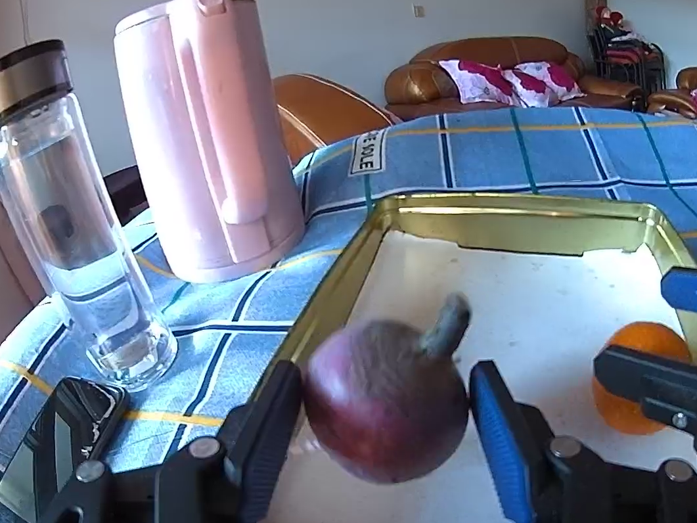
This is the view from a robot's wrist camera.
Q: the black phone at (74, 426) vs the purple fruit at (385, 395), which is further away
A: black phone
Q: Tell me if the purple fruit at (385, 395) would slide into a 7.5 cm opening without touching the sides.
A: yes
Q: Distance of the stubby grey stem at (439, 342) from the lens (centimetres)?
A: 10.4
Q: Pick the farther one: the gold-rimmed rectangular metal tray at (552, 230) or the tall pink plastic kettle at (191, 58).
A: gold-rimmed rectangular metal tray
